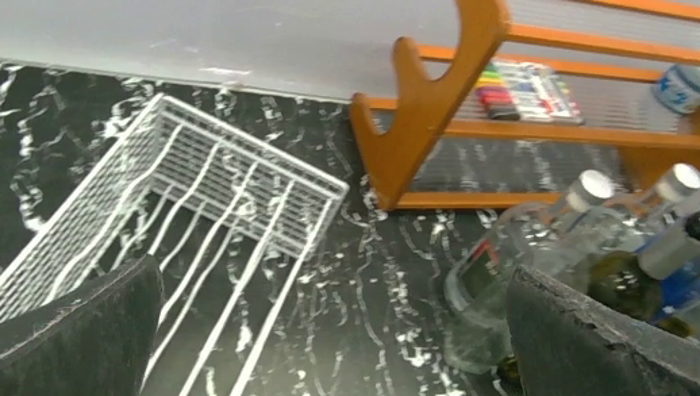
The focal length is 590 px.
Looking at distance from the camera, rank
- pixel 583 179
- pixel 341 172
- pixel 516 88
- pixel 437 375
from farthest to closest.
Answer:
pixel 341 172 → pixel 516 88 → pixel 437 375 → pixel 583 179

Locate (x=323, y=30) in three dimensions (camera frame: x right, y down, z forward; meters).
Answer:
(-0.035, -0.223, 0.776)

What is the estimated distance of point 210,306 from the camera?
598 millimetres

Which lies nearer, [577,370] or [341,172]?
[577,370]

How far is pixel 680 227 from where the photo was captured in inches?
18.86

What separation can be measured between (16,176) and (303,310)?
0.34m

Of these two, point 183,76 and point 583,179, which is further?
point 183,76

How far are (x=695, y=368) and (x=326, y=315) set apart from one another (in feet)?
1.88

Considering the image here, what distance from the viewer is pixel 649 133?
76.0 centimetres

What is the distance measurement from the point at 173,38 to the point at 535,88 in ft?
1.51

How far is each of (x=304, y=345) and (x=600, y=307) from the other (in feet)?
1.73

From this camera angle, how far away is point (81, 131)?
2.207 ft

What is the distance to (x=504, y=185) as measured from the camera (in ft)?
2.81

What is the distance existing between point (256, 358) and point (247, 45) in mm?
413

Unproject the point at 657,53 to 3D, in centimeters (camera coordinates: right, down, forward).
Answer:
(31.3, -14.7, 59.7)

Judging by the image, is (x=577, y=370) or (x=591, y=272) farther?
(x=591, y=272)

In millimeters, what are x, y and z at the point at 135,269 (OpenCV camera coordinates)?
(-49, 16, 133)

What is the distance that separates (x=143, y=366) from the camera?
13.6cm

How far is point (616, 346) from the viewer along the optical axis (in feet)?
0.29

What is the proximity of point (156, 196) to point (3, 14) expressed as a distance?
0.946 ft

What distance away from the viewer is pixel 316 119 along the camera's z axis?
810 mm

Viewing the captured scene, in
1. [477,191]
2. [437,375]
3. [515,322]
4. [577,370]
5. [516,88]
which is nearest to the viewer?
[577,370]

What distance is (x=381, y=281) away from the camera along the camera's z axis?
686 mm
